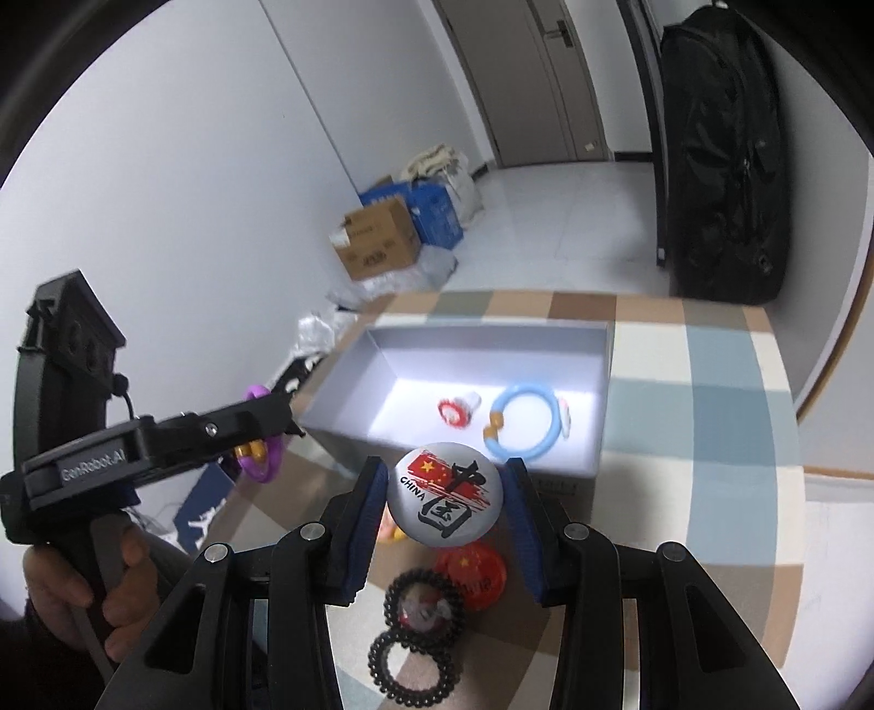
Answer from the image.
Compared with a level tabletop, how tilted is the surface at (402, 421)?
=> around 2°
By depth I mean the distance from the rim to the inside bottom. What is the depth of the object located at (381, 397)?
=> around 2.3in
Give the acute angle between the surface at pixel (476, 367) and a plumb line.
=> around 4°
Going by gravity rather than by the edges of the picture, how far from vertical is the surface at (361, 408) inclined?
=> around 2°
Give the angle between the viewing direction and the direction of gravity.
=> around 51°
